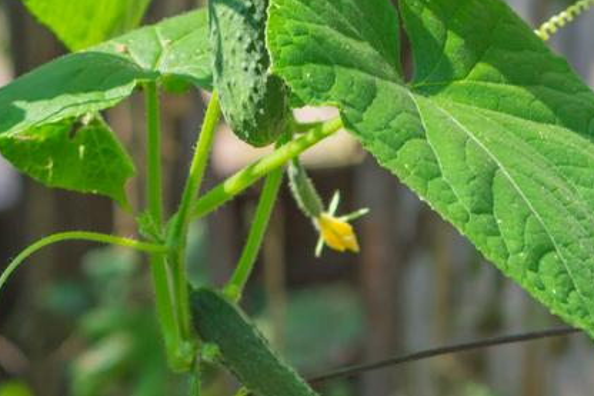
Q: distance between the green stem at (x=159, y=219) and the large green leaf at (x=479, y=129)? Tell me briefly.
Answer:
My estimate is 12.9 cm.
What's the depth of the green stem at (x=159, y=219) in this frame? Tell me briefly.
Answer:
I'd say 70.2 cm.
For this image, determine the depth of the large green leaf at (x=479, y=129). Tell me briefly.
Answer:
Its depth is about 63.4 cm.
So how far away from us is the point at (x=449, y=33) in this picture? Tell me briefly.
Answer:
I'd estimate 68.5 cm.
